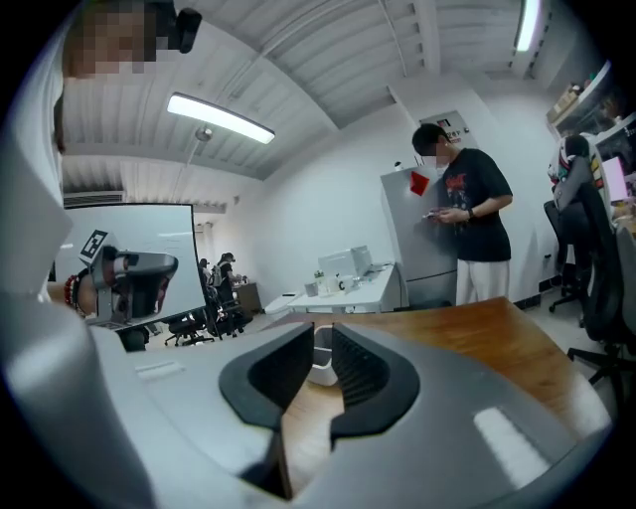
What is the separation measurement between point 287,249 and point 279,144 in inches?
70.47

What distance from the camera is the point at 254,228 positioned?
3.081m

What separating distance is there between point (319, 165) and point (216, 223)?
4.168 m

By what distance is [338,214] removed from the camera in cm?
199.6

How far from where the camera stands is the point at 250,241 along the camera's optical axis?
3192 millimetres

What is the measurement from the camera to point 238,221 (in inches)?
137.23

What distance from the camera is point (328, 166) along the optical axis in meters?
2.008

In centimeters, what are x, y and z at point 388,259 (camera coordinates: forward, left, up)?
(168.9, -79.7, -10.8)

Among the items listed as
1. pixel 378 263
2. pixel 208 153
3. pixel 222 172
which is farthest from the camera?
pixel 222 172

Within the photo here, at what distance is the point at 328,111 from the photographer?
5.426ft

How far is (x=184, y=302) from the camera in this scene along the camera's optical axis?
2.962 ft

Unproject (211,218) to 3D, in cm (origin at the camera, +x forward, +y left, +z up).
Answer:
(428.4, 361.4, 107.8)

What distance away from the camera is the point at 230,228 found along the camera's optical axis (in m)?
3.757

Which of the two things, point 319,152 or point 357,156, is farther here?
point 319,152

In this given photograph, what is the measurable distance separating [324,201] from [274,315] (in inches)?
71.42

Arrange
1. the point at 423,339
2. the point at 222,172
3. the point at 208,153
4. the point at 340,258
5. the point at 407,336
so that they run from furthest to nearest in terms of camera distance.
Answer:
1. the point at 222,172
2. the point at 208,153
3. the point at 340,258
4. the point at 407,336
5. the point at 423,339

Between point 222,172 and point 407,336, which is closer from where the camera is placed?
point 407,336

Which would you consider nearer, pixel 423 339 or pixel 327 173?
pixel 423 339

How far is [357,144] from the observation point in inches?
68.66

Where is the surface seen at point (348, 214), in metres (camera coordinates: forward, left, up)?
(1.919, -0.363, 0.479)

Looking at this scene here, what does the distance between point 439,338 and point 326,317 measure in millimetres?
481

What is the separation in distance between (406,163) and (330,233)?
131.0 cm

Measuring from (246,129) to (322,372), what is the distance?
204.7cm
